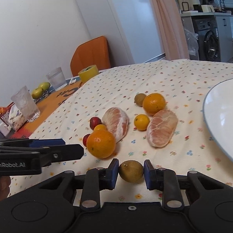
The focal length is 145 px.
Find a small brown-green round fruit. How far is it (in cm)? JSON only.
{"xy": [131, 171], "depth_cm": 12.8}
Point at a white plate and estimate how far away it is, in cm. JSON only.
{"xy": [231, 108], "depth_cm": 19.0}
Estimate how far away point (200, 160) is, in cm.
15.9
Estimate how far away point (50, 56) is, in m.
1.035
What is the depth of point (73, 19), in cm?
98.8
